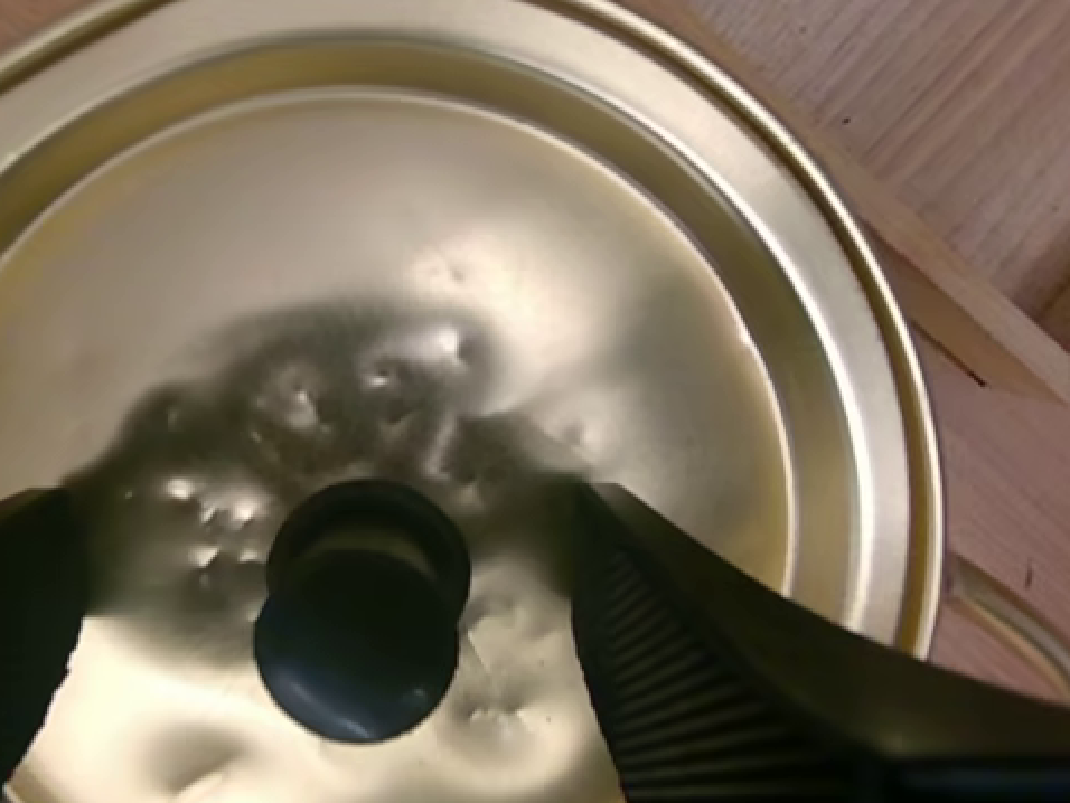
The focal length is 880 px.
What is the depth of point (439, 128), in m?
0.125
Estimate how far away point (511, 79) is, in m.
0.122
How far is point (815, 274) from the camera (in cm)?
12.6
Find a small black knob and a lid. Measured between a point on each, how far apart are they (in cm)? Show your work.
Small black knob: pixel (368, 567), depth ≈ 9.8 cm
Lid: pixel (303, 220), depth ≈ 12.4 cm
Difference across the image ≈ 4.3 cm
Depth difference = 12.4 − 9.8 = 2.6 cm
Total distance = √(difference across the image² + depth difference²) = √(4.3² + 2.6²) = 5.0 cm
